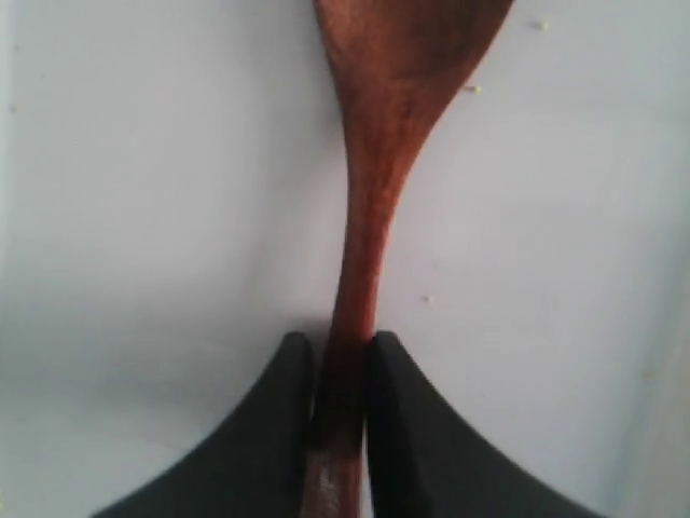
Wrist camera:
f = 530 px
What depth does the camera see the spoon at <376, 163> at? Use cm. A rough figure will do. 11
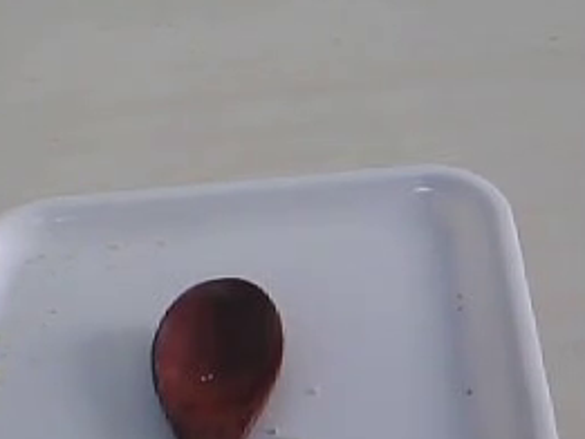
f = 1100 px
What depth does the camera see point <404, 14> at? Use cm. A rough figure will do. 50
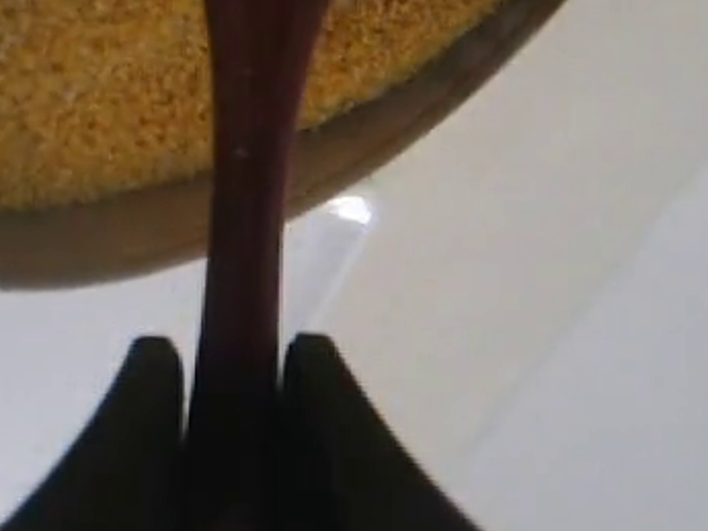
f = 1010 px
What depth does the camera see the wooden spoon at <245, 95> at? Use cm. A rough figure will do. 11
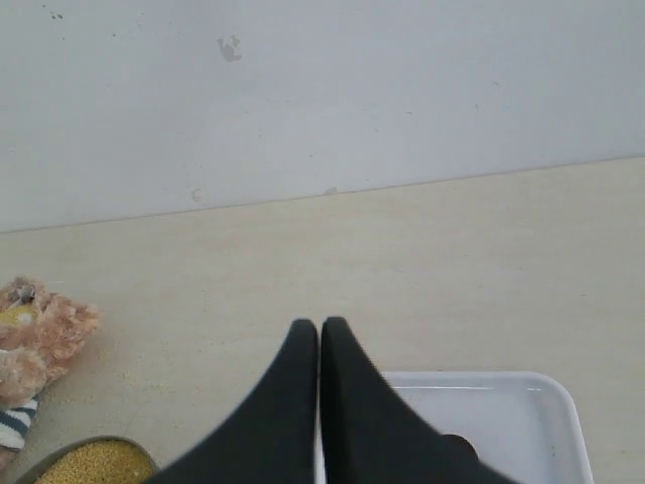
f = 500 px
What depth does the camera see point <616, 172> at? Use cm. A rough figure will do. 60
